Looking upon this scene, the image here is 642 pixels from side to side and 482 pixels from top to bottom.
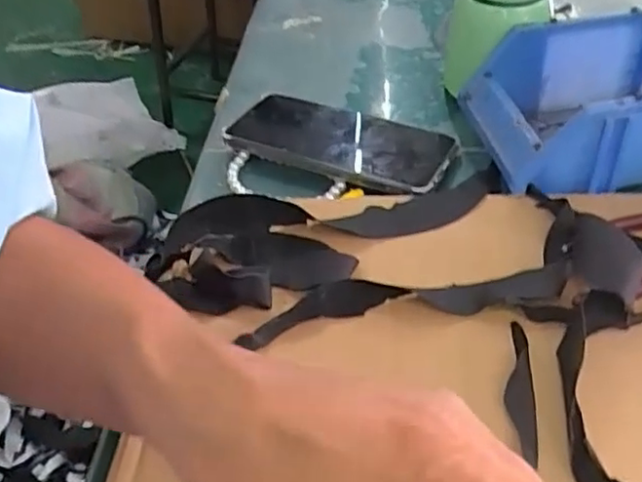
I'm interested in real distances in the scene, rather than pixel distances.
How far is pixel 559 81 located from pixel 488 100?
0.273ft

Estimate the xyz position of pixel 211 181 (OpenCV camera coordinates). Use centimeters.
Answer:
(-8.8, -4.8, 51.8)

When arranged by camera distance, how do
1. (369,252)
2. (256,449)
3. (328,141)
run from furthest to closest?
(328,141), (369,252), (256,449)

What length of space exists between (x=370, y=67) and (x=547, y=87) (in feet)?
0.517

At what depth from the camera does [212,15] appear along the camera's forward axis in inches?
78.40

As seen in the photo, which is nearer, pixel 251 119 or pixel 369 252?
pixel 369 252

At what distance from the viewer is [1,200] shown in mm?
262

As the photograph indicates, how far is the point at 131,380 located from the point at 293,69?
16.68 inches

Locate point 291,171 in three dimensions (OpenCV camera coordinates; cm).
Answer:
(-2.1, -5.2, 46.6)

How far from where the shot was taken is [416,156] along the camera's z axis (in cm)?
44.3

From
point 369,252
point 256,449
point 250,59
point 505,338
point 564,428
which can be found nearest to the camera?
point 256,449

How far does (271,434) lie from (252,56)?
49.8 cm

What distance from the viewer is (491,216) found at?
0.395 m

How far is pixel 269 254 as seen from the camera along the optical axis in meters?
0.387

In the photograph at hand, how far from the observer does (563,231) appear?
37.1cm

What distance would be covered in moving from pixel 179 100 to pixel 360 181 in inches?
59.95

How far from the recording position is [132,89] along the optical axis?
74.73 inches

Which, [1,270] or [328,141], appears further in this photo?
[328,141]

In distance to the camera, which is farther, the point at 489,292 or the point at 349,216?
the point at 349,216

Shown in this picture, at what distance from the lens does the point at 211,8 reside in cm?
193.2

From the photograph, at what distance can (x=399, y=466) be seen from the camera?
157 millimetres

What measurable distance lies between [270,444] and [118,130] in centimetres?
159.0

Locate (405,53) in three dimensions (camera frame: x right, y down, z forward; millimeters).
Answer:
(80, -177, 589)
